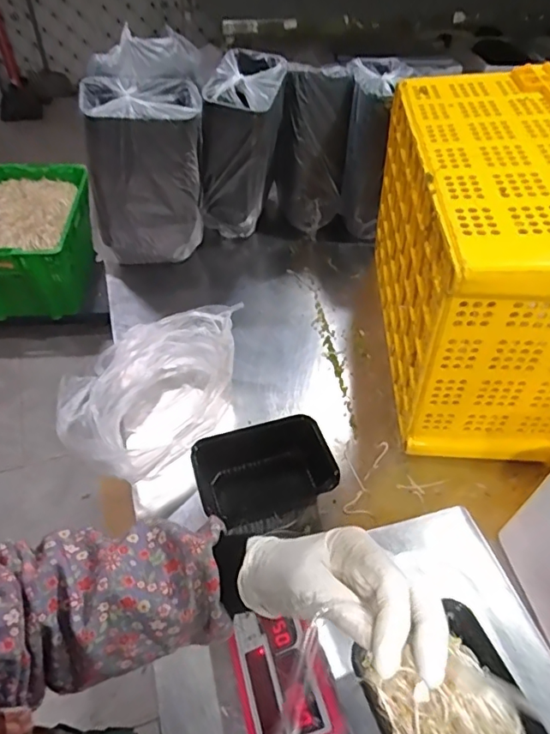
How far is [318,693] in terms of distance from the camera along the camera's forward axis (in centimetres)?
50.7

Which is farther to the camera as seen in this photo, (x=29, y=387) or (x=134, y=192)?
(x=29, y=387)

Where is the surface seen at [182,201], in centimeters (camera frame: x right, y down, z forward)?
(-17.4, -31.4, 96.8)

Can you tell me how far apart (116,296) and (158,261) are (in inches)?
5.02

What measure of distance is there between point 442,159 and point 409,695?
2.015 feet

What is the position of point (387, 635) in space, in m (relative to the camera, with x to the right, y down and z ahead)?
(0.061, 0.146, 0.278)

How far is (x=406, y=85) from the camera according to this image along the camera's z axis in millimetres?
854

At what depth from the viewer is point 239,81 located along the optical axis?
3.156 feet

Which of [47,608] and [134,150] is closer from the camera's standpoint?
[47,608]

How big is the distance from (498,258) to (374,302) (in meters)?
0.49

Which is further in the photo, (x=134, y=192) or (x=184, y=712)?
(x=134, y=192)

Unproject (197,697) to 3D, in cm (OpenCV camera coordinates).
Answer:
(-8.6, 36.4, 56.4)

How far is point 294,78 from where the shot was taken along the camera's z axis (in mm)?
981

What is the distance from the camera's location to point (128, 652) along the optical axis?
1.179ft

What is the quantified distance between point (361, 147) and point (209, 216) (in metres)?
0.36

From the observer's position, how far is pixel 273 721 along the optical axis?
0.52 metres

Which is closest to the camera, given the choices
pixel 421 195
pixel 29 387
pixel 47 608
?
pixel 47 608

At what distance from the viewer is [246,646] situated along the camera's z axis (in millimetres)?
561

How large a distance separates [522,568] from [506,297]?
0.34m

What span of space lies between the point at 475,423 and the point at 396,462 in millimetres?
129

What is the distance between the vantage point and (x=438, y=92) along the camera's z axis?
2.727 ft

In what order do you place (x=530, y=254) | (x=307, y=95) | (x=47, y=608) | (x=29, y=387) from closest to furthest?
(x=47, y=608), (x=530, y=254), (x=307, y=95), (x=29, y=387)

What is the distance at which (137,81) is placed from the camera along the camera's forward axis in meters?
0.90
